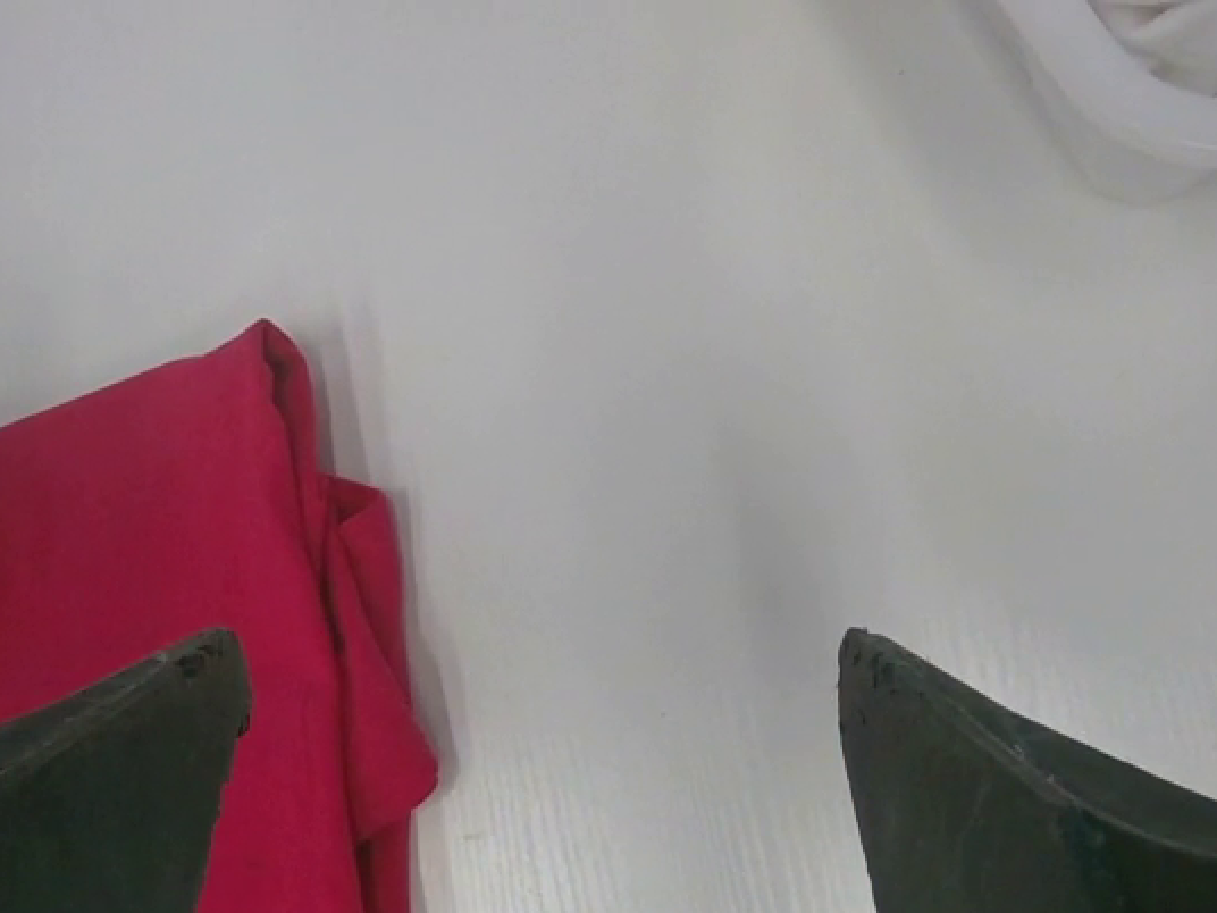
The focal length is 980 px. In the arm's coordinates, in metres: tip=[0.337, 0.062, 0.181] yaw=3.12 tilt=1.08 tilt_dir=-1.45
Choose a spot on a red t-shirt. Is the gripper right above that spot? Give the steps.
Red t-shirt: at (71, 614)
Spot straight below the gripper: (692, 692)
Gap right in the picture ≈ -0.231 m
Gap up in the picture ≈ 0.031 m
Picture right, in the arm's axes = (cos(yaw), sin(yaw)) = (cos(3.12), sin(3.12)) = (-1.000, 0.022)
Picture up, in the arm's axes = (-sin(yaw), cos(yaw)) = (-0.022, -1.000)
Move = gap right * picture right + gap up * picture up = -0.231 * (-1.000, 0.022) + 0.031 * (-0.022, -1.000) = (0.230, -0.036) m
Goal = tip + move = (0.337, 0.062) + (0.230, -0.036) = (0.567, 0.026) m
Length of the move = sqrt(0.230^2 + (-0.036)^2) = 0.233 m
Lined up (within 0.02 m)? 0.233 >= 0.02, so no
